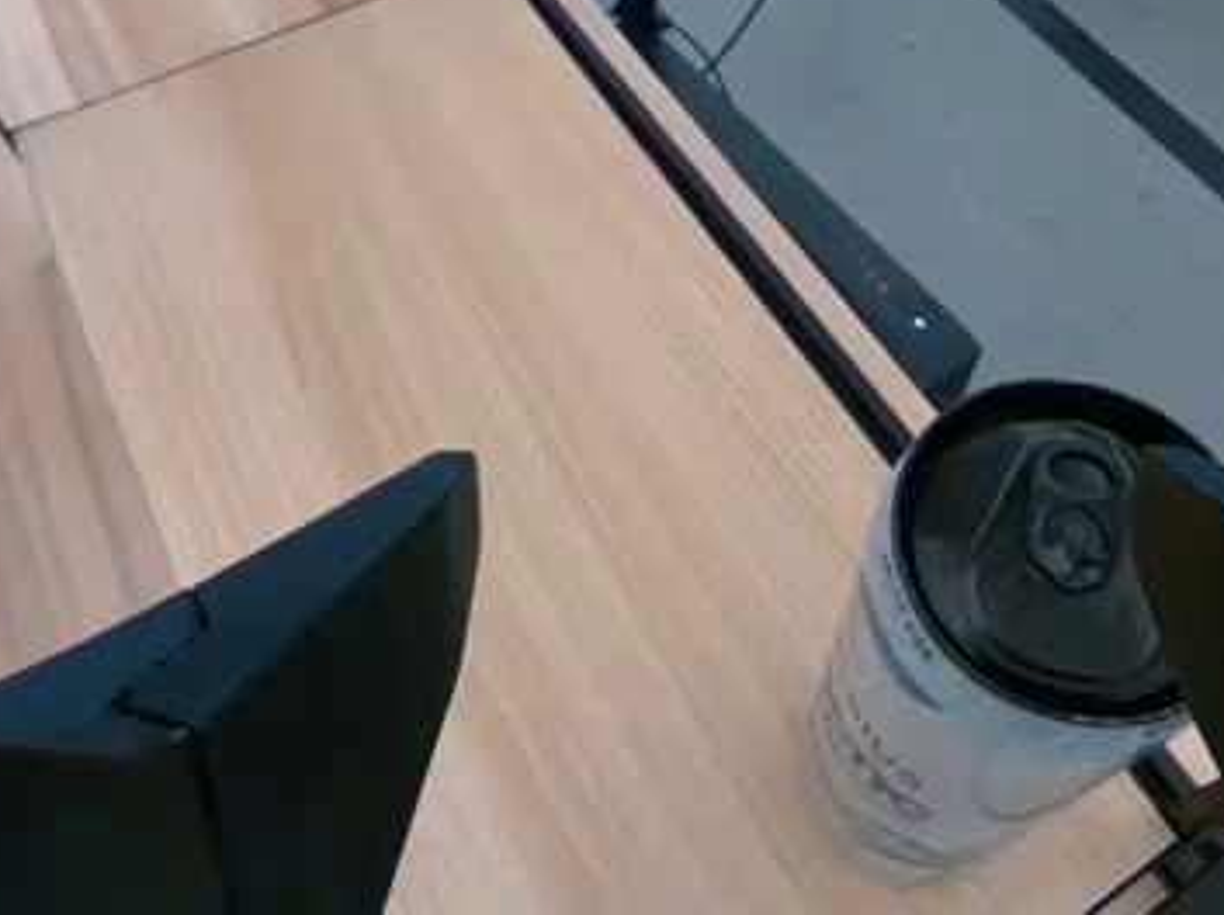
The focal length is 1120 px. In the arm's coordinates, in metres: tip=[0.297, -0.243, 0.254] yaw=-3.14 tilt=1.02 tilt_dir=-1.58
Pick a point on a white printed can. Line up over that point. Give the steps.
White printed can: pixel (948, 760)
Spot straight below the gripper: (739, 898)
Gap right in the picture ≈ 0.029 m
Gap up in the picture ≈ -0.001 m
Picture right, in the arm's axes = (cos(yaw), sin(yaw)) = (cos(-3.14), sin(-3.14)) = (-1.000, -0.002)
Picture up, in the arm's axes = (-sin(yaw), cos(yaw)) = (0.002, -1.000)
Move = gap right × picture right + gap up × picture up = 0.029 × (-1.000, -0.002) + (-0.001) × (0.002, -1.000) = (-0.029, 0.001) m
Target = tip + move = (0.297, -0.243) + (-0.029, 0.001) = (0.268, -0.242) m
Length of the move = √((-0.029)² + 0.001²) = 0.029 m
Lined up before moving (within 0.02 m)? 0.029 ≥ 0.02, so no
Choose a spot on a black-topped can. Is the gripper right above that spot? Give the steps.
Black-topped can: pixel (1003, 694)
Spot straight below the gripper: (739, 898)
Gap right in the picture ≈ 0.030 m
Gap up in the picture ≈ -0.001 m
Picture right, in the arm's axes = (cos(yaw), sin(yaw)) = (cos(-3.14), sin(-3.14)) = (-1.000, -0.002)
Picture up, in the arm's axes = (-sin(yaw), cos(yaw)) = (0.002, -1.000)
Move = gap right × picture right + gap up × picture up = 0.030 × (-1.000, -0.002) + (-0.001) × (0.002, -1.000) = (-0.030, 0.001) m
Target = tip + move = (0.297, -0.243) + (-0.030, 0.001) = (0.267, -0.242) m
Length of the move = √((-0.030)² + 0.001²) = 0.030 m
Lined up (within 0.02 m)? 0.030 ≥ 0.02, so no
